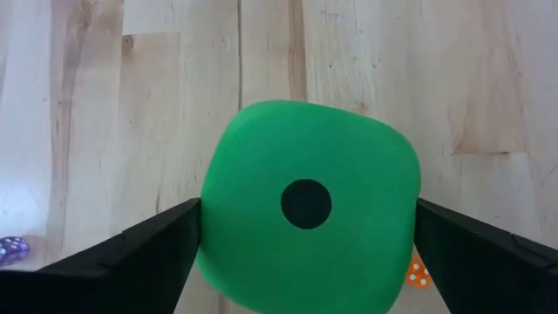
> In a per-half count of items, which half's total, left or right, does the tiny purple die seen at (14, 247) add to?
left
> Which statement about distance from the camera is false: the bright green die seen at (312, 183) is nearer or the tiny purple die seen at (14, 247) is nearer?
the tiny purple die is nearer
> For which would a laser rangefinder at the camera measure a longer light flight time: the bright green die seen at (312, 183) or the tiny purple die seen at (14, 247)?
the tiny purple die
